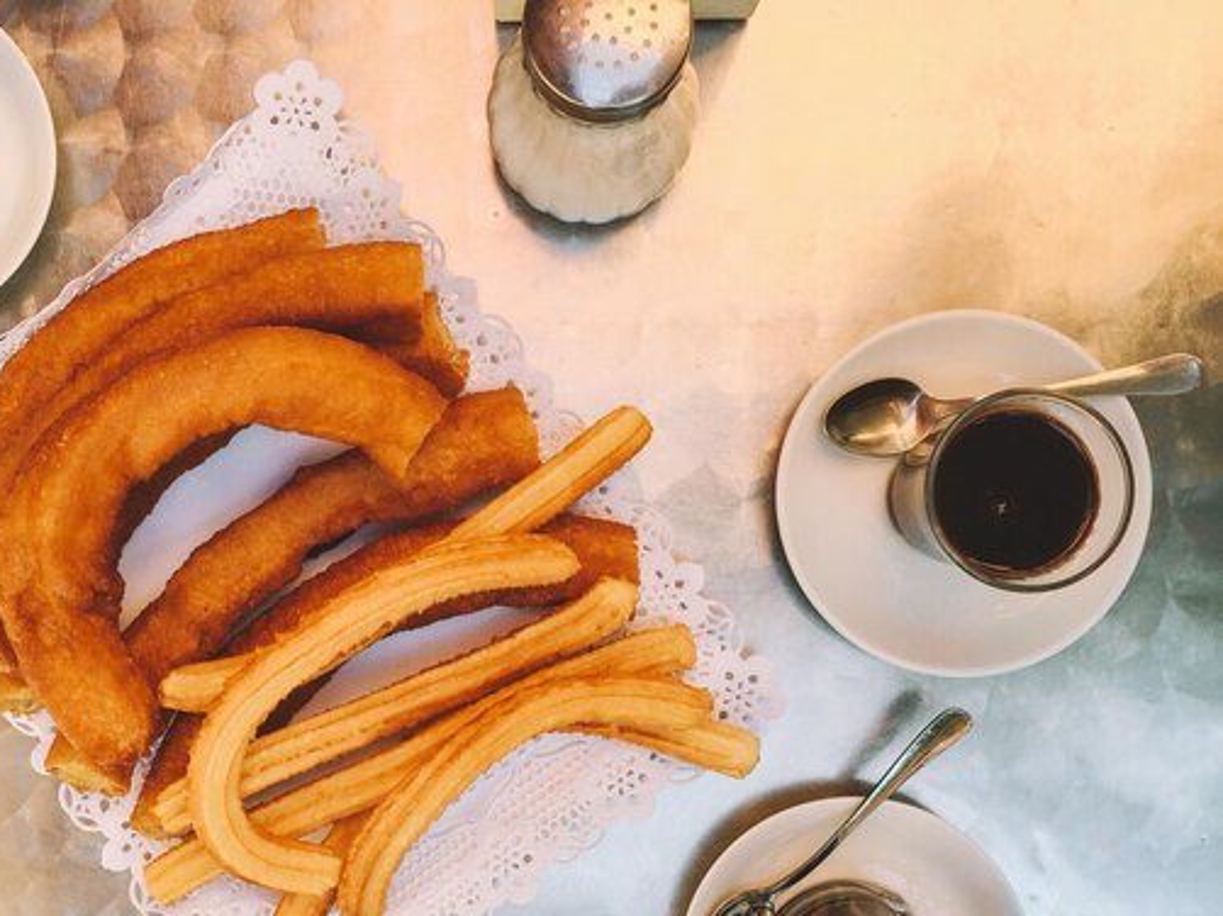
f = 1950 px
Taking 40 cm as the threshold, is the fried churro stick @ (408, 756) beyond it from the camera? True or false?
True.
Please report the distance between the lens and the glass coffee cup @ (1019, 490). Use a full sentence.
The glass coffee cup @ (1019, 490) lies at roughly 68.9 cm from the camera.
How far does the white saucer @ (883, 559) lie from the point of view of this shot? Use a full sentence.
The distance from the camera to the white saucer @ (883, 559) is 71.8 cm.
The metal teaspoon @ (924, 412): less than 41 cm from camera? True or false?
False.
